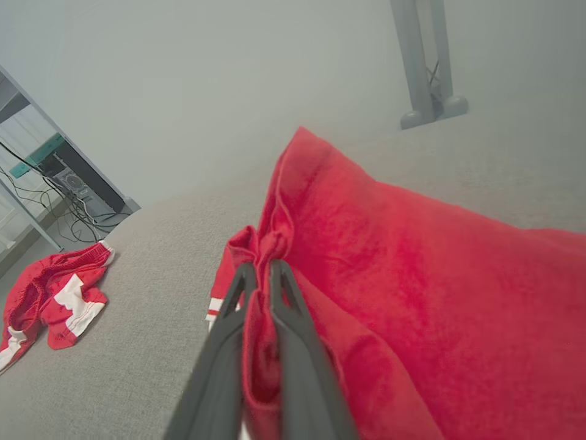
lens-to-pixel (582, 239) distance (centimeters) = 14.5
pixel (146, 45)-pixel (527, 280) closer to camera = pixel (527, 280)
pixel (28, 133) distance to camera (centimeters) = 162.8
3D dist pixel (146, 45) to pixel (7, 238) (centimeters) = 197.1
